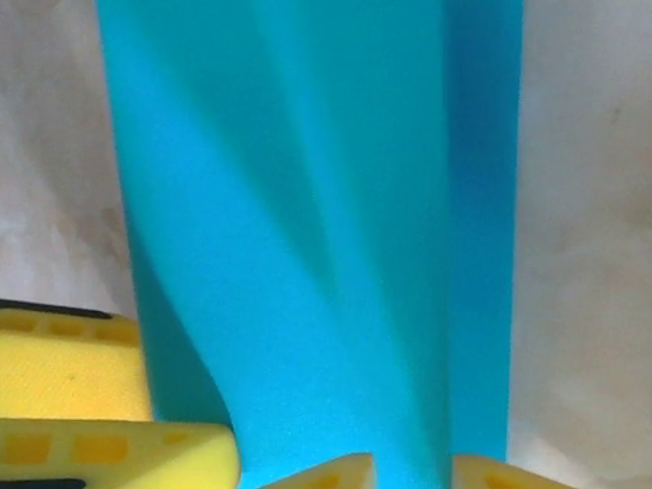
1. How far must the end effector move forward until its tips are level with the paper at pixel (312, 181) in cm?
About 2.9 cm
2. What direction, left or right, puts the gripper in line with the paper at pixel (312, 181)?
Left
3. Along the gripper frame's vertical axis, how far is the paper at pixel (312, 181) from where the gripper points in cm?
Up: 4.3 cm
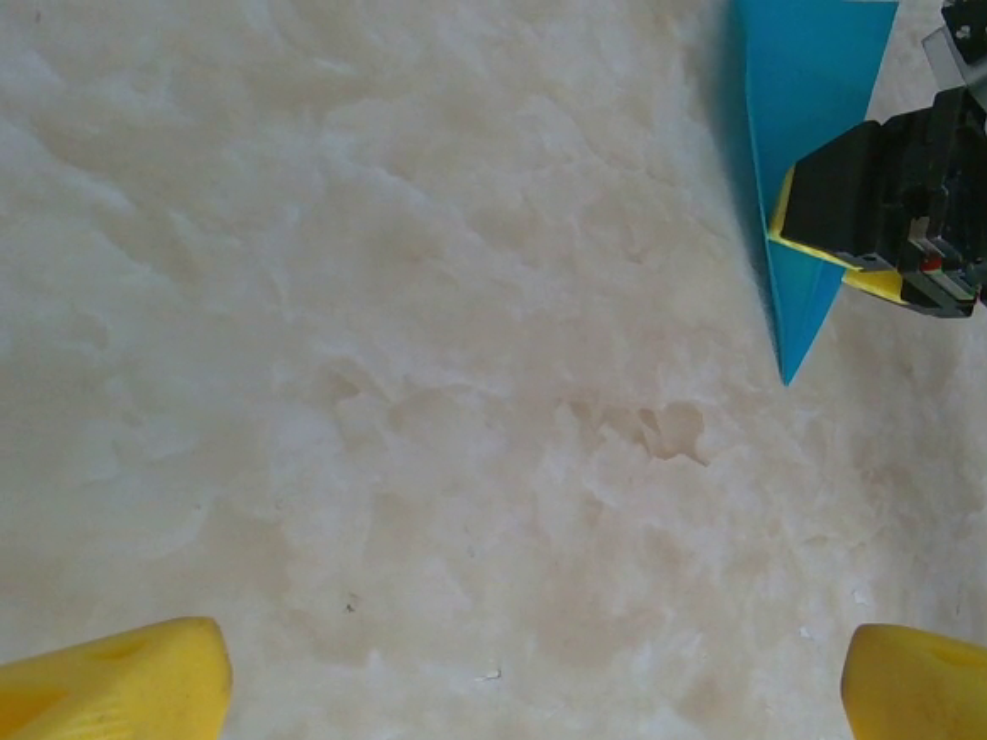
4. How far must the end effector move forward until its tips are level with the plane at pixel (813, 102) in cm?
About 30.6 cm
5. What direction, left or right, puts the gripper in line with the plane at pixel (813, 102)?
Right
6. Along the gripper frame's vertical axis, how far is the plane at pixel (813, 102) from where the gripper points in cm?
Up: 6.6 cm
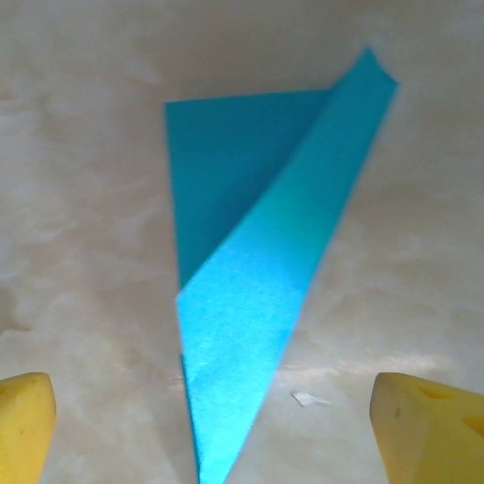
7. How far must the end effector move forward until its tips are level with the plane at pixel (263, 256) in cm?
About 6.5 cm
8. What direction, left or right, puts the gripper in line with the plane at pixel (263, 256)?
Right
